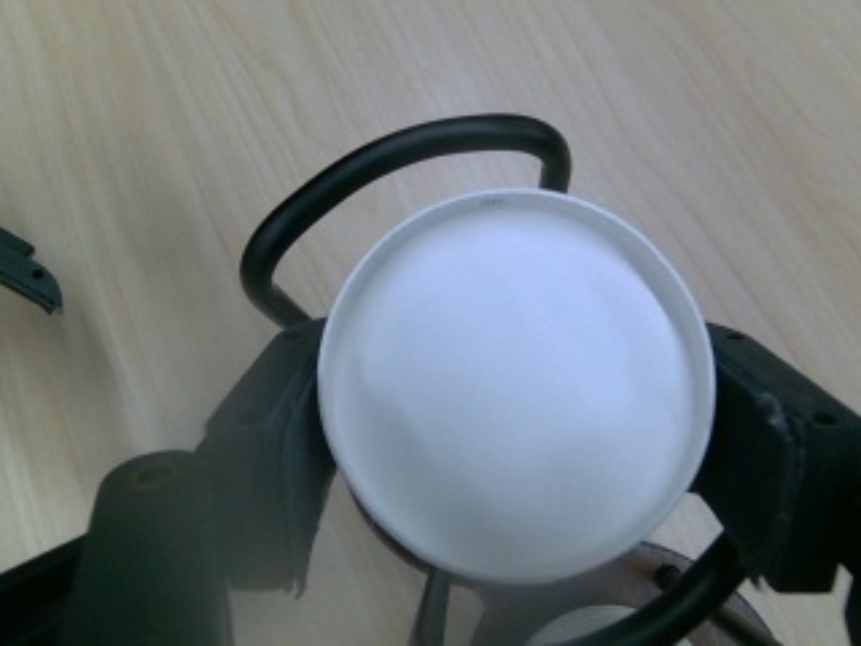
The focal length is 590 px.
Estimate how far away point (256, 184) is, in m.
0.246
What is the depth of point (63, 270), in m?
0.243
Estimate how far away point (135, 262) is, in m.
0.242
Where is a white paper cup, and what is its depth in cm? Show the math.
Position in the image: (520, 383)
Edge pixels: (429, 208), (606, 562)
Apparent size = √((606 - 429)² + (562 - 208)²) = 396 px
Actual size ≈ 5.1 cm
Depth = focal length × actual size / apparent size = 590 × 5.1 / 396 = 7.6 cm
